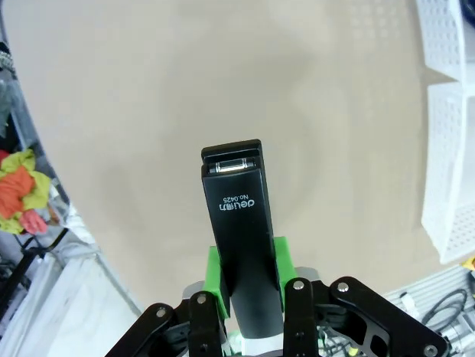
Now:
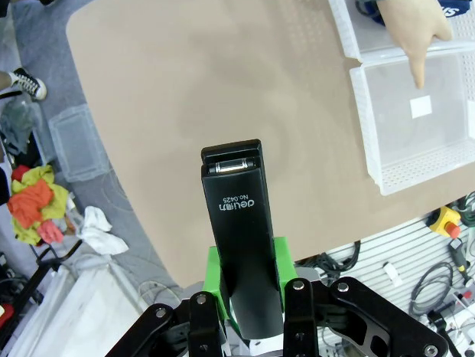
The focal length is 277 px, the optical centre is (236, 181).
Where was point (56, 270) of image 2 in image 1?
[42, 257]
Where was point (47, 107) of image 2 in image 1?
hidden
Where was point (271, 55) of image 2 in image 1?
[324, 49]
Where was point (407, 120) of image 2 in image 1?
[473, 154]
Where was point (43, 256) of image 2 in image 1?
[27, 245]
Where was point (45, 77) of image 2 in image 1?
hidden
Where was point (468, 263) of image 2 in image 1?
out of view
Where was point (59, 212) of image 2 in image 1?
[41, 201]
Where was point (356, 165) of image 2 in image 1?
[409, 211]
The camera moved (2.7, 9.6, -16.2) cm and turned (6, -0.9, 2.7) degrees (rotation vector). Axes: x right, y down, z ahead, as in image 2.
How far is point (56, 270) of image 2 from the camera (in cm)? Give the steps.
In image 1: (42, 257)
Lens distortion: too large to triangulate
Depth ≈ 161.4 cm
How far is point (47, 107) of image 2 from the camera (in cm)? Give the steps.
In image 1: hidden, so can't triangulate
Depth ≈ 114.6 cm
